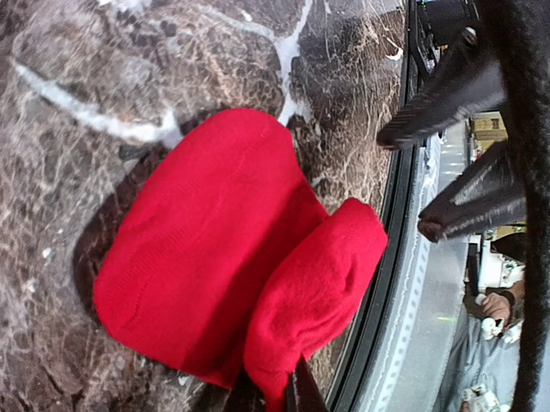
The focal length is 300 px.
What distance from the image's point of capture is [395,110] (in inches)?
7.89

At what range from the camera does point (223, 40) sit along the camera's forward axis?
0.089 m

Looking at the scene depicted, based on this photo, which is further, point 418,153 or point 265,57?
point 418,153

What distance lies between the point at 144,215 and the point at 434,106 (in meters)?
0.083

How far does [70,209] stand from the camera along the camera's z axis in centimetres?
5.8

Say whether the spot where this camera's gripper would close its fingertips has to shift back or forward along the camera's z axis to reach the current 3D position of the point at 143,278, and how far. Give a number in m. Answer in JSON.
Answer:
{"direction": "back", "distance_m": 0.023}

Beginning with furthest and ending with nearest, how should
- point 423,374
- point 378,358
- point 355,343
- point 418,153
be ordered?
point 423,374, point 418,153, point 378,358, point 355,343

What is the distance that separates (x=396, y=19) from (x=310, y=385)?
30.4 cm

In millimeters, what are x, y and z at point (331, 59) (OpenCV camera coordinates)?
(33, -76, 137)

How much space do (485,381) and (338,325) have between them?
0.960 meters

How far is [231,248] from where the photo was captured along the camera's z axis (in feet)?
0.279

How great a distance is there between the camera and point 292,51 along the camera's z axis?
11.4 cm

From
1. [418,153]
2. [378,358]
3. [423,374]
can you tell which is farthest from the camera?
[423,374]

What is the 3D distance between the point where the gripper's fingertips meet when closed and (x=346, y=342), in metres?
0.077

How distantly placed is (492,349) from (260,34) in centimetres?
104.1

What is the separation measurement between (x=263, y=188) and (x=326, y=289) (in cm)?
3.7

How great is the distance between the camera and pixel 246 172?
90 mm

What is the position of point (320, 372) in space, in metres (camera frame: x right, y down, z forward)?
(0.027, 0.084, 0.133)

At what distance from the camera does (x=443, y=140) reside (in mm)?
321

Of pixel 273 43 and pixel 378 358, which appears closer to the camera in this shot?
pixel 273 43

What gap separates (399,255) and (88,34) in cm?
22.1

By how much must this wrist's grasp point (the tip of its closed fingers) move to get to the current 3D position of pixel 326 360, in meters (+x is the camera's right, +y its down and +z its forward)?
(0.028, 0.027, 0.045)

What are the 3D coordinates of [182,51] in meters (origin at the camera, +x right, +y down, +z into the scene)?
(-0.026, -0.047, 0.078)

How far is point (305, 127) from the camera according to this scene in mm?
120

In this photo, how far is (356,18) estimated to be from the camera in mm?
162

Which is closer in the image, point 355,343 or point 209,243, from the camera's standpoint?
point 209,243

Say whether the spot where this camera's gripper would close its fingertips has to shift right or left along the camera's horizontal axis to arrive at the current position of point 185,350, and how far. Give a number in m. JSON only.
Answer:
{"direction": "left", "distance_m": 0.025}
